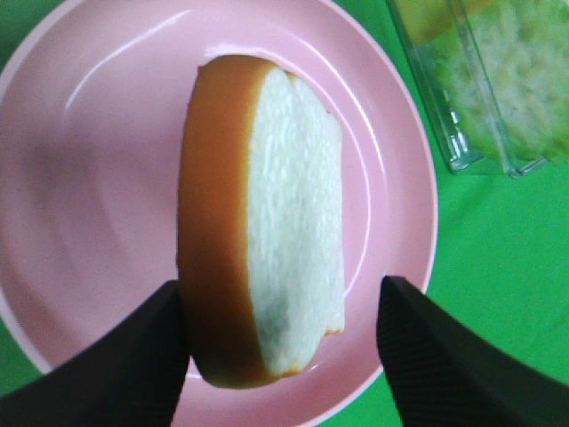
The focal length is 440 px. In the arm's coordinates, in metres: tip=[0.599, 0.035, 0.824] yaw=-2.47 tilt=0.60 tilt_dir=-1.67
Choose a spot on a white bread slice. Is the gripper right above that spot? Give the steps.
White bread slice: at (261, 257)
Spot straight below the gripper: (282, 309)
Gap right in the picture: about -0.014 m
Gap up in the picture: about 0.016 m
Picture right, in the arm's axes = (cos(yaw), sin(yaw)) = (cos(-2.47), sin(-2.47)) = (-0.783, -0.622)
Picture up, in the arm's axes = (-sin(yaw), cos(yaw)) = (0.622, -0.783)
Move = gap right * picture right + gap up * picture up = -0.014 * (-0.783, -0.622) + 0.016 * (0.622, -0.783) = (0.021, -0.004) m
New position = tip + move = (0.599, 0.035) + (0.021, -0.004) = (0.620, 0.031) m
Distance to move = sqrt(0.021^2 + (-0.004)^2) = 0.021 m
Lined up (within 0.02 m)? 0.021 >= 0.02, so no
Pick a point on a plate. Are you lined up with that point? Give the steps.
Plate: at (95, 86)
Spot straight below the gripper: (282, 309)
Gap right in the picture: about -0.044 m
Gap up in the picture: about 0.078 m
Picture right, in the arm's axes = (cos(yaw), sin(yaw)) = (cos(-2.47), sin(-2.47)) = (-0.783, -0.622)
Picture up, in the arm's axes = (-sin(yaw), cos(yaw)) = (0.622, -0.783)
Move = gap right * picture right + gap up * picture up = -0.044 * (-0.783, -0.622) + 0.078 * (0.622, -0.783) = (0.083, -0.034) m
New position = tip + move = (0.599, 0.035) + (0.083, -0.034) = (0.682, 0.001) m
Distance to move = sqrt(0.083^2 + (-0.034)^2) = 0.090 m
Lined up (within 0.02 m)? 0.090 >= 0.02, so no
